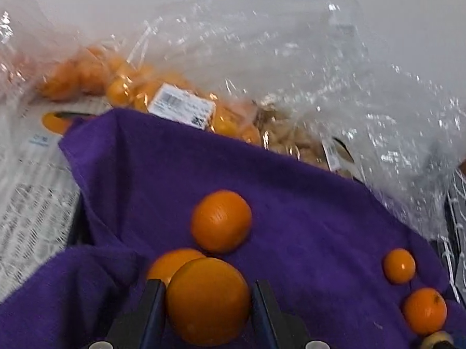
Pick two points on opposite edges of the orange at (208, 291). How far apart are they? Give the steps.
Real size ≈ 3.5 cm
Edge pixels: (208, 257), (208, 346)
Size in the image = 346 − 257 = 89 px
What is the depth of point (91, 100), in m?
0.301
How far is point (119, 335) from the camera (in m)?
0.085
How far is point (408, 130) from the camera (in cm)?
31.7
